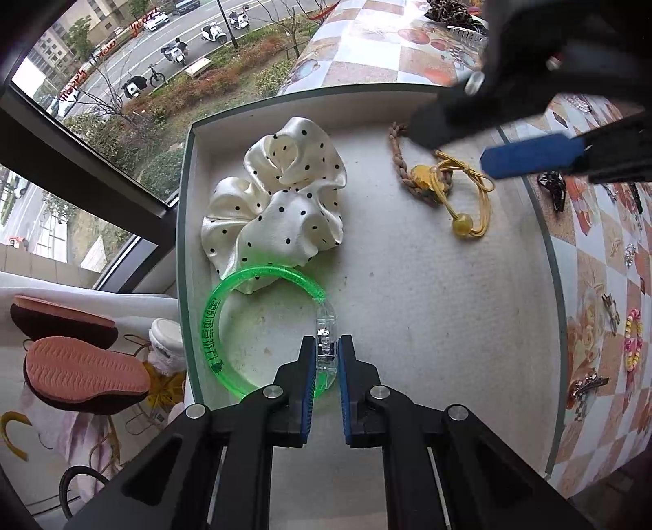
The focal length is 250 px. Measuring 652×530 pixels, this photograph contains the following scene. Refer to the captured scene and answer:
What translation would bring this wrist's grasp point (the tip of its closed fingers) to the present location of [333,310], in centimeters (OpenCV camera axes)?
(0.3, -1.8, 0.5)

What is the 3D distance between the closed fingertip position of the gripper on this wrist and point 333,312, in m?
0.02

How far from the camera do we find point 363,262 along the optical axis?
14.0 centimetres

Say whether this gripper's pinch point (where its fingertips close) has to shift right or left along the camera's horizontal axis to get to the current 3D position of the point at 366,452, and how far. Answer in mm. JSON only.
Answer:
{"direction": "right", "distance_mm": 23}

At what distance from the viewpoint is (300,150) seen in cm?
9.9

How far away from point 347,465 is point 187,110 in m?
2.14

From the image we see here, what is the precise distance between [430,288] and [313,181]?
0.09m

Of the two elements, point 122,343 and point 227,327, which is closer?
point 227,327

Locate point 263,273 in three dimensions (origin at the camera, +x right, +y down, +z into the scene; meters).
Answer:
(-0.032, -0.002, 0.122)

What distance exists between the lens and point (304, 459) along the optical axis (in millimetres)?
125

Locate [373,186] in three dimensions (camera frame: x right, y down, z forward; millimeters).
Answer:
(28, -58, 148)

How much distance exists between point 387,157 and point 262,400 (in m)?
0.16

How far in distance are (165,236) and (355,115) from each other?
2.016ft

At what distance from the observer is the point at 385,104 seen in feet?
0.46

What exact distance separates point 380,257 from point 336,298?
0.111 ft

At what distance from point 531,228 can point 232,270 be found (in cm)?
18.6

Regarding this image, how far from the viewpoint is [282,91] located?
181 mm

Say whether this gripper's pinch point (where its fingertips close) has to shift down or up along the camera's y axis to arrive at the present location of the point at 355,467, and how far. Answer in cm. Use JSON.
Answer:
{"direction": "down", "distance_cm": 8.1}

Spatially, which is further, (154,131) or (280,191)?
(154,131)

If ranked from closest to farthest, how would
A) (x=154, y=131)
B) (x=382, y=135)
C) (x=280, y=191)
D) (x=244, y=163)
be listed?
(x=280, y=191)
(x=244, y=163)
(x=382, y=135)
(x=154, y=131)

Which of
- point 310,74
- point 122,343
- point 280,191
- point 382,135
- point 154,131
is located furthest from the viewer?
point 154,131

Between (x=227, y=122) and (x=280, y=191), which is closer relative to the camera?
(x=280, y=191)

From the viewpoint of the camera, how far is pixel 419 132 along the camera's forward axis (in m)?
0.08

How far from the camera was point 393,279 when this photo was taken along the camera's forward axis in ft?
0.45

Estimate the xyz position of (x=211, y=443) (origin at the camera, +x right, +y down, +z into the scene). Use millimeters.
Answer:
(-36, 50, 58)

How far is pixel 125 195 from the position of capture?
0.38 metres

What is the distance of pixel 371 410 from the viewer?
73 mm
